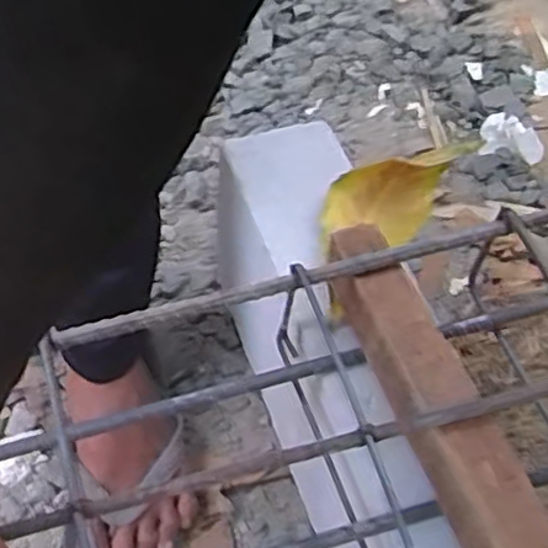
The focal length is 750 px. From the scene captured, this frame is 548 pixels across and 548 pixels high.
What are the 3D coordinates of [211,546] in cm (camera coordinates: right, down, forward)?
(-5.3, 23.1, 62.7)

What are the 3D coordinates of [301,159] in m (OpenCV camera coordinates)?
(0.022, -0.093, 0.615)

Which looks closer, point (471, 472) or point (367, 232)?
point (471, 472)

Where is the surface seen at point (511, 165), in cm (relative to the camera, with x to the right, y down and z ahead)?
(26.2, -11.9, 83.8)

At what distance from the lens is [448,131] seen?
0.878 meters

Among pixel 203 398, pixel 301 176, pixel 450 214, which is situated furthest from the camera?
pixel 450 214

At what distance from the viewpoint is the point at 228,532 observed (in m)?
0.634

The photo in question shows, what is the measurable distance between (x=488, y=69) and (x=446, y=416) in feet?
2.048

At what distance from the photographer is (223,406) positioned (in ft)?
2.305

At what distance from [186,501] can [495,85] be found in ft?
1.976

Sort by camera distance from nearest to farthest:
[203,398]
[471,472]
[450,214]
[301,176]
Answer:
1. [471,472]
2. [203,398]
3. [301,176]
4. [450,214]

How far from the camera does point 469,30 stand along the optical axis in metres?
0.955

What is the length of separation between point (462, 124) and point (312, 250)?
0.401 m

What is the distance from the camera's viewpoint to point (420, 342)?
1.478 feet

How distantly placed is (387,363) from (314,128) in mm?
255

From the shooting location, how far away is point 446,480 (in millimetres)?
418

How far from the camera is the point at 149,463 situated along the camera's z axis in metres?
0.636

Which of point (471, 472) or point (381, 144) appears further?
point (381, 144)

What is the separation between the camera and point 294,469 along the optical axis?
645 millimetres

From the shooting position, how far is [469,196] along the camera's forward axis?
831 mm

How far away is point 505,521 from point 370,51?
69.2 cm

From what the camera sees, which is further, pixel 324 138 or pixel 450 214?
pixel 450 214

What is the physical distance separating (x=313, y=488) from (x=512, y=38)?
626 millimetres
